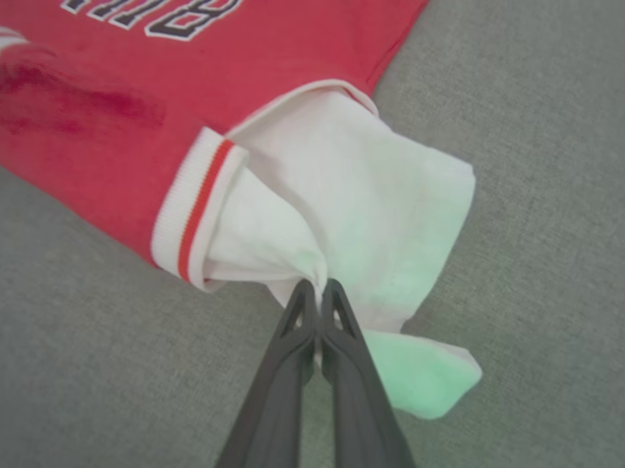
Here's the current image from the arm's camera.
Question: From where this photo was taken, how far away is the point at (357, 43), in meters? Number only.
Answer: 0.17

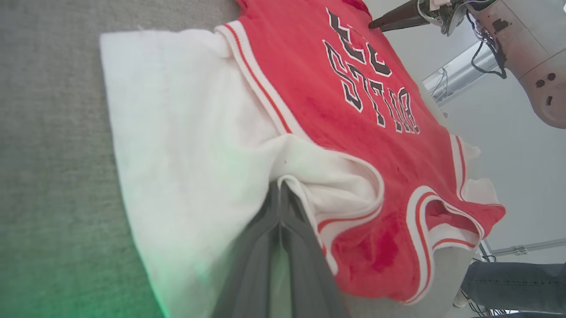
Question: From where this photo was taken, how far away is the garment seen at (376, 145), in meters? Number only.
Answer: 0.17

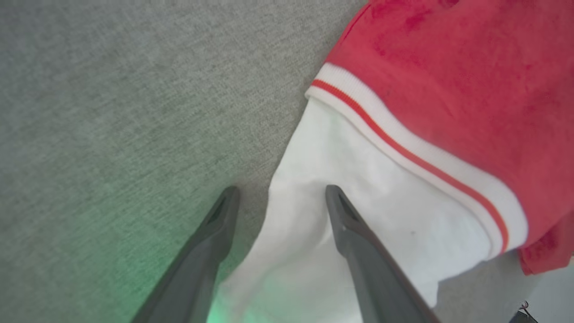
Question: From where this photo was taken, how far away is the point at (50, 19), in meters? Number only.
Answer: 0.09

